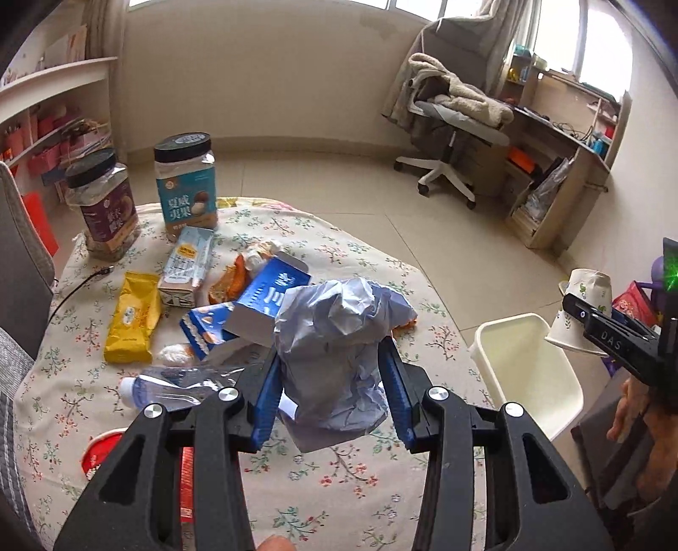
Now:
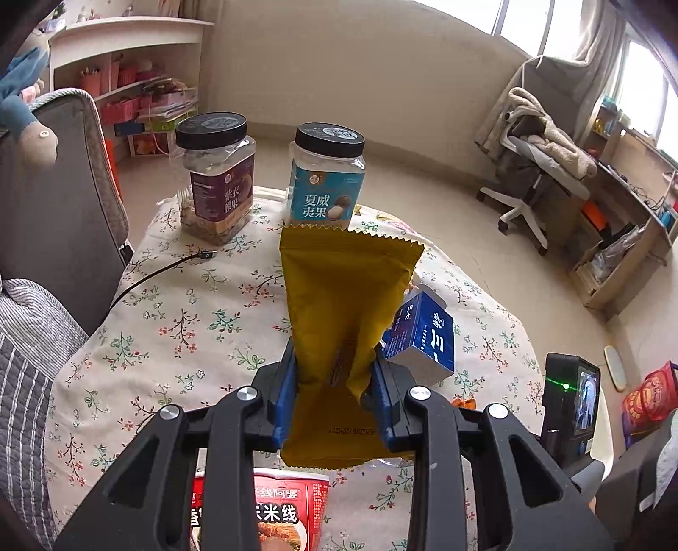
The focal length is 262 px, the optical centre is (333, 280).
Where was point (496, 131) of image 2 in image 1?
[402, 100]
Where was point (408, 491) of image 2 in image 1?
[282, 453]
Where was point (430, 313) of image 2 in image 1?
[274, 274]
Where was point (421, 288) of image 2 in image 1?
[277, 255]
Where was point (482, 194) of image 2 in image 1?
[399, 163]
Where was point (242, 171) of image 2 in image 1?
[119, 195]
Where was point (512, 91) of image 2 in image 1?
[411, 58]
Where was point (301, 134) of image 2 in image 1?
[155, 150]
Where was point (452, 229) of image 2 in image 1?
[366, 202]
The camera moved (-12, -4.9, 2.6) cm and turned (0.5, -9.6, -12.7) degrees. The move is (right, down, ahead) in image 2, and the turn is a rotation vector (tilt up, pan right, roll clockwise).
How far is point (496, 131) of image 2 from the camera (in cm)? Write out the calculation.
Same point in image 1: (402, 100)
Lens distortion: too large to triangulate
Estimated depth ≈ 110.7 cm
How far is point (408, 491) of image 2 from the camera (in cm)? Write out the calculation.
Same point in image 1: (282, 453)
Lens distortion: too large to triangulate
Estimated depth ≈ 18.3 cm
